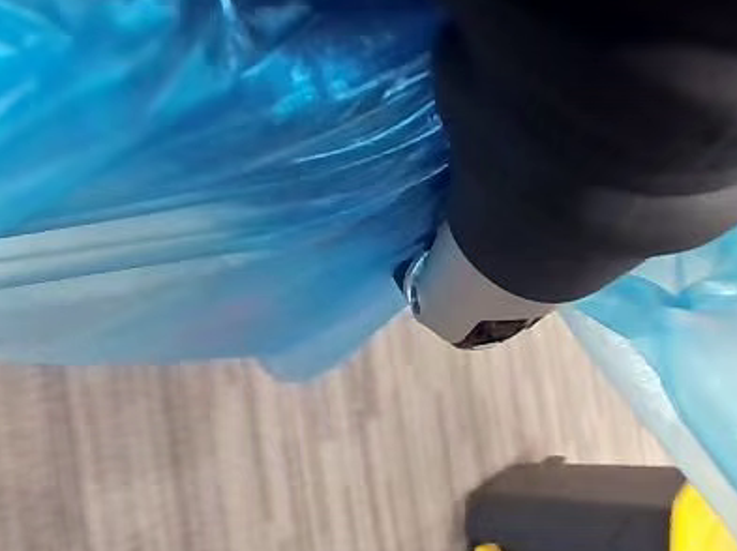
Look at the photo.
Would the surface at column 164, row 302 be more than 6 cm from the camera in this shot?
yes
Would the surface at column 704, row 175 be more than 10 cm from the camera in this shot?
no
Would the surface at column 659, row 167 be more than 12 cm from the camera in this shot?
no
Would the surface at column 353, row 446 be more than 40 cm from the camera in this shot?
yes
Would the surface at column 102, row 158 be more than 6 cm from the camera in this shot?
yes
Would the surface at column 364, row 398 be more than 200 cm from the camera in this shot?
no
